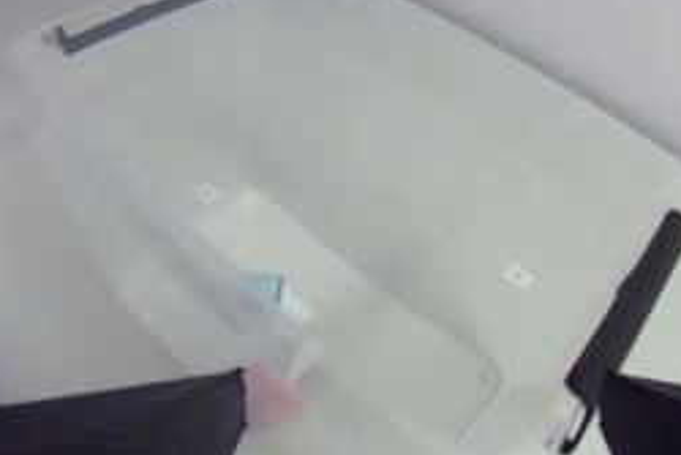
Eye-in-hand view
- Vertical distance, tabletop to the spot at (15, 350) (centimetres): 0.0
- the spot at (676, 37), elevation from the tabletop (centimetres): 10.8
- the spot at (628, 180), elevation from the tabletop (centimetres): 16.0
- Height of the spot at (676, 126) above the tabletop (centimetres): 2.3
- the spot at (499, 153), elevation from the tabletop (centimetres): 13.5
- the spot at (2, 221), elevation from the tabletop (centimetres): 0.0
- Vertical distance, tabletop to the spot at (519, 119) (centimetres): 15.7
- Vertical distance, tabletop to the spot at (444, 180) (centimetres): 10.2
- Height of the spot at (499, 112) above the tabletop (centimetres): 15.5
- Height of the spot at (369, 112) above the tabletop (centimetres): 11.3
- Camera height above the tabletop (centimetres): 32.5
